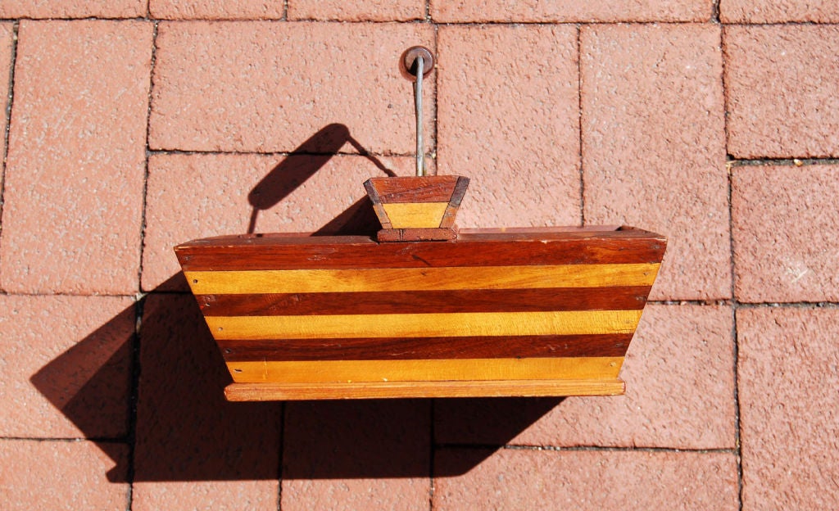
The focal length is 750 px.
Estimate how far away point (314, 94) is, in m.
0.53
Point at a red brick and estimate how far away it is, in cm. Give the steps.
Pixel: (584, 479)
Edges: (435, 479), (735, 479)
Apparent span = 735 - 435 = 300 px
Actual span ≈ 20.4 cm
Depth = focal length · actual span / apparent span = 750 · 20.4 / 300 = 51.0 cm
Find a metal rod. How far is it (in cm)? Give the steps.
Pixel: (419, 115)
Edges: (419, 57), (419, 175)
Apparent span = 175 - 57 = 118 px
Actual span ≈ 6.9 cm
Depth = focal length · actual span / apparent span = 750 · 6.9 / 118 = 43.9 cm
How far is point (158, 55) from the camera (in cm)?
53.9
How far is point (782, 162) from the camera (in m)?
0.52
